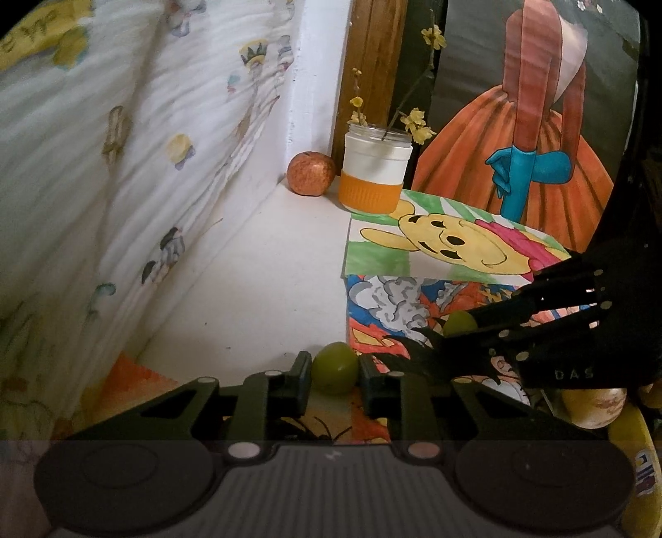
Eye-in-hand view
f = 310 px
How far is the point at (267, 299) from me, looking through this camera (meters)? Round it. 0.22 m
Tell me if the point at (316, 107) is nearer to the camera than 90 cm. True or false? True
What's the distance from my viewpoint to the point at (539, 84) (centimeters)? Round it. 48 cm
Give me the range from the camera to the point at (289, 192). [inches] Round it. 16 in
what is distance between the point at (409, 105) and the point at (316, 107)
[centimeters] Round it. 28 cm
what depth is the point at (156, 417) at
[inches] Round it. 3 in
